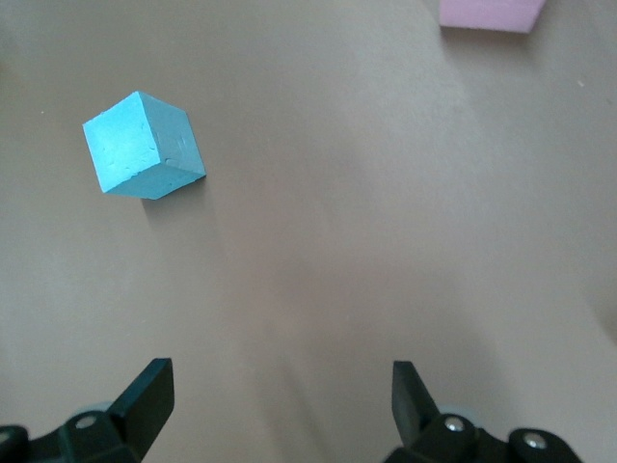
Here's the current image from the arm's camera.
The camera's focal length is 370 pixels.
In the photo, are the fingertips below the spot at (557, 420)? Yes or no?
No.
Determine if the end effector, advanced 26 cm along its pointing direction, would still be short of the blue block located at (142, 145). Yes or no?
No.
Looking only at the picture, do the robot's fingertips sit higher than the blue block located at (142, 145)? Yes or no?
No.
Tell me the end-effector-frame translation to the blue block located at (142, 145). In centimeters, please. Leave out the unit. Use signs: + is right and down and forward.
-11.5, -11.2, 13.0
